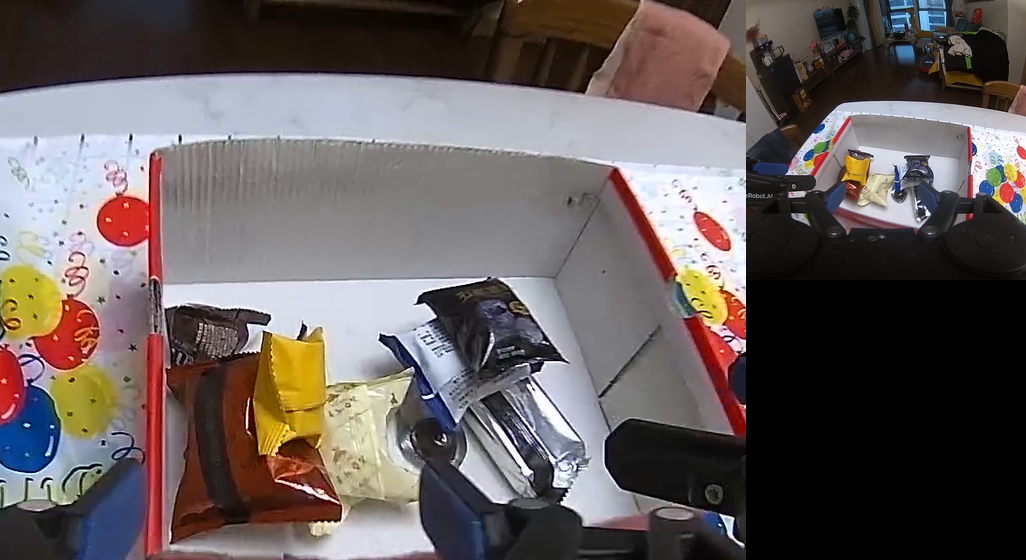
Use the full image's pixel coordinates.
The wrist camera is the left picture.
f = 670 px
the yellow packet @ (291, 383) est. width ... 33 millimetres.
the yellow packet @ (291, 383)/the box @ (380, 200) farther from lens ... The box.
